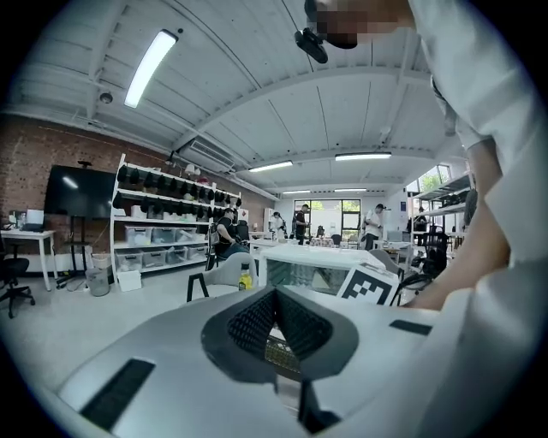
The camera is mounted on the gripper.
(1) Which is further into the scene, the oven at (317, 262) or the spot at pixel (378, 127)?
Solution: The spot at pixel (378, 127)
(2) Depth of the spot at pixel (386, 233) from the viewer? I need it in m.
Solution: Approximately 2.564 meters
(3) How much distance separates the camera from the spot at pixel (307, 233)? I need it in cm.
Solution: Approximately 532.3 centimeters
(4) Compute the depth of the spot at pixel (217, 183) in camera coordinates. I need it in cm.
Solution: Approximately 376.8 centimeters
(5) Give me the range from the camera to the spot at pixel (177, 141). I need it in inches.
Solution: Approximately 90.7 inches
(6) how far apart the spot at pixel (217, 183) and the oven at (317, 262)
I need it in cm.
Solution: Approximately 407.8 centimeters
